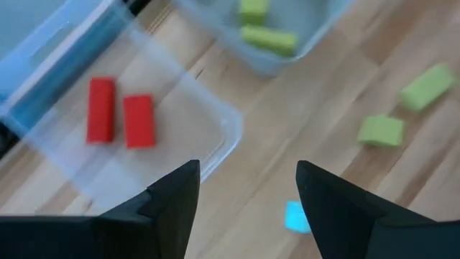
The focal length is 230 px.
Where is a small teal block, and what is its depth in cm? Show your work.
Position in the image: (296, 224)
Endpoints: (297, 201), (297, 232)
Size in pixels = 232 - 201 = 31 px
Actual size ≈ 3.3 cm
Depth = focal length · actual size / size in pixels = 230 · 3.3 / 31 = 24.5 cm
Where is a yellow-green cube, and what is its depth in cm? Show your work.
Position in the image: (267, 39)
Endpoints: (241, 35), (295, 46)
Size in pixels = √((295 - 241)² + (46 - 35)²) = 55 px
Actual size ≈ 6.3 cm
Depth = focal length · actual size / size in pixels = 230 · 6.3 / 55 = 26.3 cm
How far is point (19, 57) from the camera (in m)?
0.207
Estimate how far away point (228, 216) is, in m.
0.275
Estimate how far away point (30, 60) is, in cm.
21.7
